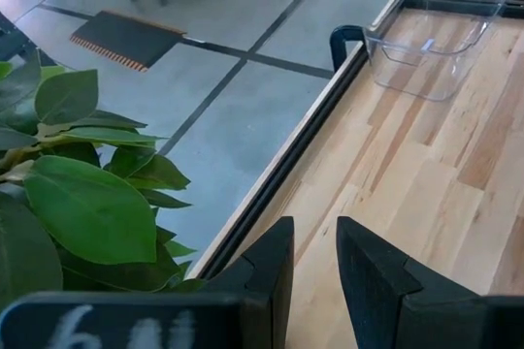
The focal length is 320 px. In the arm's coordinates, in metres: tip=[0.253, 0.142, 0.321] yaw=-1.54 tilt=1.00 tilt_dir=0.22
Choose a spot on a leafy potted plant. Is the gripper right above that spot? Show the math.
Leafy potted plant: at (71, 237)
Spot straight below the gripper: below the image
Gap right in the image ≈ -0.069 m
Gap up in the image ≈ -0.009 m (measured parallel to the ground, though from here the point appears above the landing spot)
Image right, in the arm's axes = (cos(yaw), sin(yaw)) = (cos(-1.54), sin(-1.54)) = (0.031, -1.000)
Image up, in the arm's axes = (-sin(yaw), cos(yaw)) = (1.000, 0.031)
Move = gap right × image right + gap up × image up = -0.069 × (0.031, -1.000) + (-0.009) × (1.000, 0.031) = (-0.011, 0.069) m
Goal = tip + move = (0.253, 0.142) + (-0.011, 0.069) = (0.242, 0.211) m
Distance to move = √((-0.011)² + 0.069²) = 0.070 m
Lined up (within 0.02 m)? 0.070 ≥ 0.02, so no
